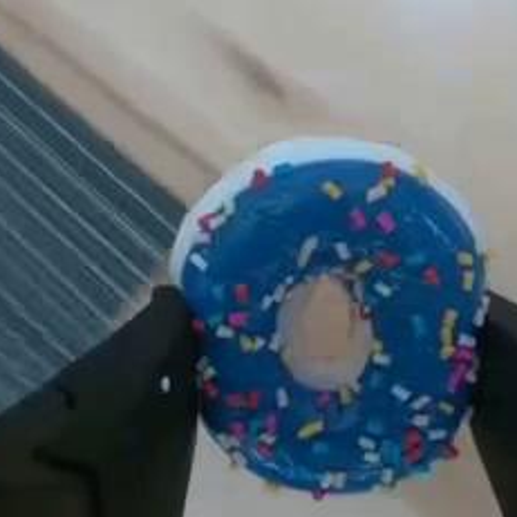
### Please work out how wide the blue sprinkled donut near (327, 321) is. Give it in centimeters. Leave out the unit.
3.8

